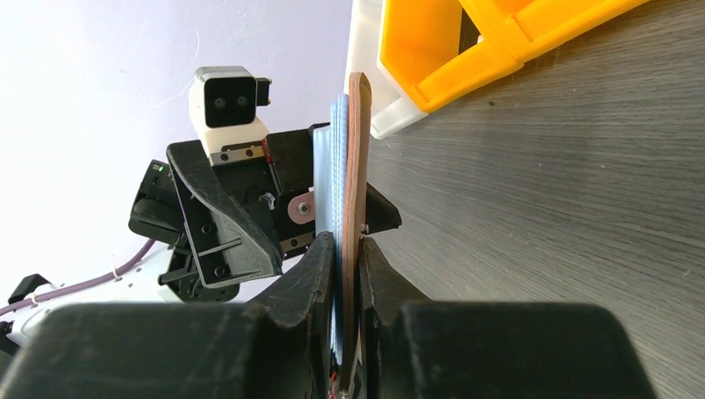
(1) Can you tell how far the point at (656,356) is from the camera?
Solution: 16.2cm
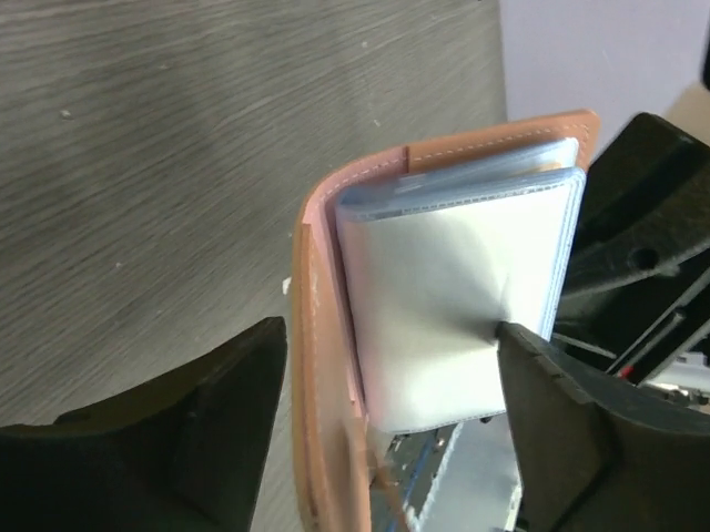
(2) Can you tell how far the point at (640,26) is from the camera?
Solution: 54.8cm
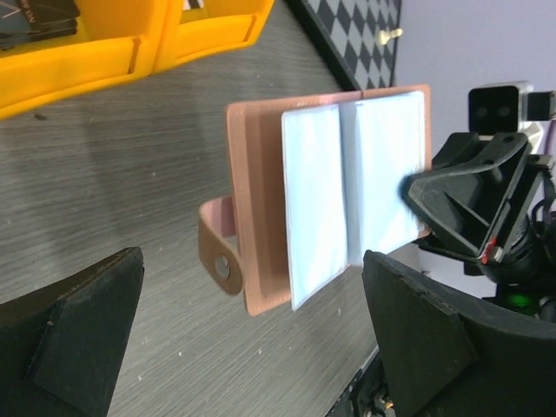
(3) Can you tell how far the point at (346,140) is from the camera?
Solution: 20.3cm
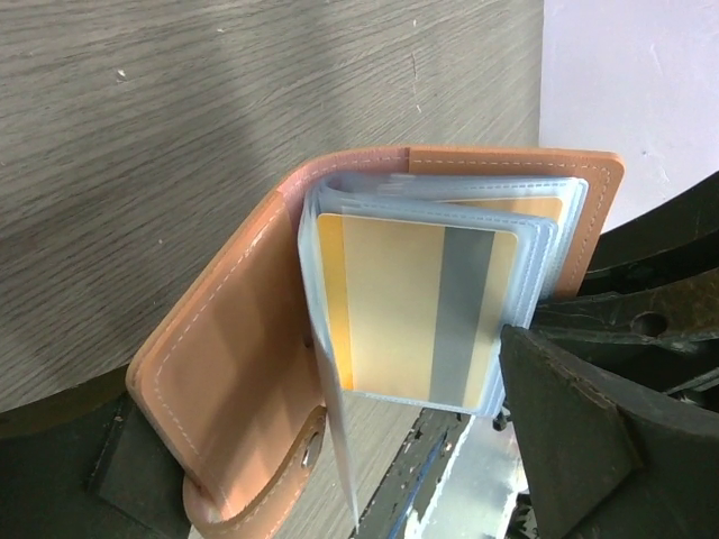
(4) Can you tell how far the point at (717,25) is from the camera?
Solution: 52.4cm
